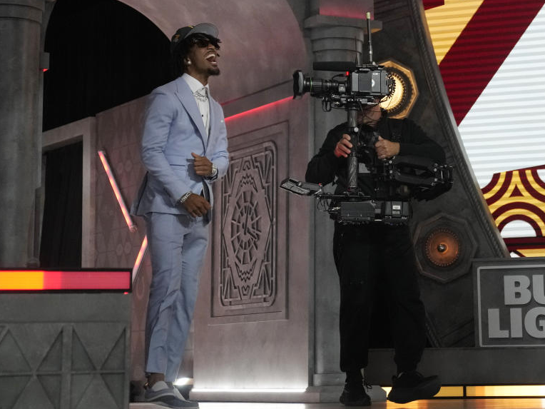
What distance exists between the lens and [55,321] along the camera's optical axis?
20.0 feet

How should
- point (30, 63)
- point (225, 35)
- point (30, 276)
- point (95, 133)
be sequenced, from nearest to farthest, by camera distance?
point (30, 276)
point (30, 63)
point (225, 35)
point (95, 133)

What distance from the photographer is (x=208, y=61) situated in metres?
7.84

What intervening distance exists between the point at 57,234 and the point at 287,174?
10675 millimetres

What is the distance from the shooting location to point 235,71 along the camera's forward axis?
1257cm

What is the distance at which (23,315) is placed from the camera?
19.8ft

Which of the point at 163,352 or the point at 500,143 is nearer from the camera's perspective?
the point at 163,352

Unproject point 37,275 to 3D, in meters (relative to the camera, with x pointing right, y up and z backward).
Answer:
(-0.70, -0.21, -6.12)

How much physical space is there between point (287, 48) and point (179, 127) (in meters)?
3.97

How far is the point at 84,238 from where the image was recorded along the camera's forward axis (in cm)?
2043

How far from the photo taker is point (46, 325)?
607cm

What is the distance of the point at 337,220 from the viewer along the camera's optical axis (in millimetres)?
8082

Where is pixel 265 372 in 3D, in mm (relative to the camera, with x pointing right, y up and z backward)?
(-42, -955, -11751)

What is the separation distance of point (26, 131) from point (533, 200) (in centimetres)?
486

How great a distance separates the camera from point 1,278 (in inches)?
239

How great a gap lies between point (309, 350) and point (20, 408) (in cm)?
532

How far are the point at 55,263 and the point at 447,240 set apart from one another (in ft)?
31.3

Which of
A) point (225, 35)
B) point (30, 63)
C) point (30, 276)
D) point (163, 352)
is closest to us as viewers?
point (30, 276)

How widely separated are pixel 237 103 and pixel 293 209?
3.97 ft

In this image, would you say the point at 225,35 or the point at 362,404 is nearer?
the point at 362,404

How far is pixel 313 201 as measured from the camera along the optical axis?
1126 centimetres

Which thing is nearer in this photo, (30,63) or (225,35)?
(30,63)

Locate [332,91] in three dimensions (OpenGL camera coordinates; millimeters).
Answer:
(233, 440, -8097)
